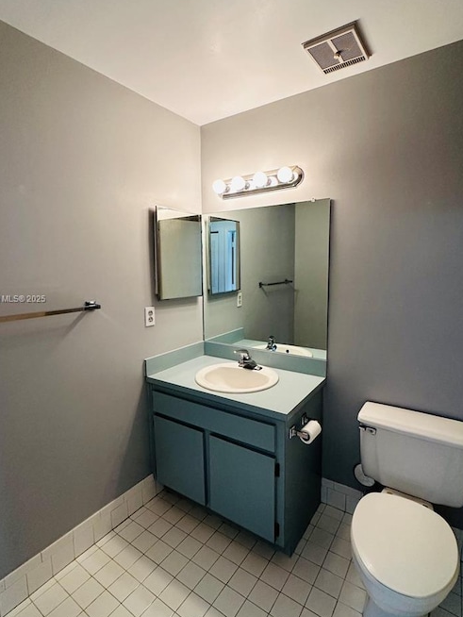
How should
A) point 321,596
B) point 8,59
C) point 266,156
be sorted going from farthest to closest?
point 266,156 > point 321,596 > point 8,59

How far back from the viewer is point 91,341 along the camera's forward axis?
160 centimetres

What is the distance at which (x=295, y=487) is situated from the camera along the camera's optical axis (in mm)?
1601

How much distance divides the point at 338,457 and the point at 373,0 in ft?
7.00

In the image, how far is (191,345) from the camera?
221cm

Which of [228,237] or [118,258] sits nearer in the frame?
[118,258]

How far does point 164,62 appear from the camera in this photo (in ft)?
4.78

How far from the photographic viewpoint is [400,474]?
1539 mm

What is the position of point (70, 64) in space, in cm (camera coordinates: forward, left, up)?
(140, 74, 111)

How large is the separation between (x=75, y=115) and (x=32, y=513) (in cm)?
182

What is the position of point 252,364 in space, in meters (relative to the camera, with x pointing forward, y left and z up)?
(1.99, -0.12, -0.34)

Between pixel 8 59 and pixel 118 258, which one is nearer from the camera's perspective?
pixel 8 59

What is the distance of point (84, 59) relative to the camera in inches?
55.8

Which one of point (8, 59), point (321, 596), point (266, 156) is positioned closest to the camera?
point (8, 59)

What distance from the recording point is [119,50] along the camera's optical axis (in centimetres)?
137

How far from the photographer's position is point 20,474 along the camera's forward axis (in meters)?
1.36

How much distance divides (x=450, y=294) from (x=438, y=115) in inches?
31.9

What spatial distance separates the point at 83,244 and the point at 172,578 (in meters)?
1.63

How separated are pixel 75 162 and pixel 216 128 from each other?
102 centimetres

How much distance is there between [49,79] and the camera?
1333 mm

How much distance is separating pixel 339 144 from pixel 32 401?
76.8 inches

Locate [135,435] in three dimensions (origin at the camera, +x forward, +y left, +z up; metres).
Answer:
(1.88, 0.57, -0.74)

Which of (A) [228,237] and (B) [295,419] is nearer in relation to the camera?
(B) [295,419]
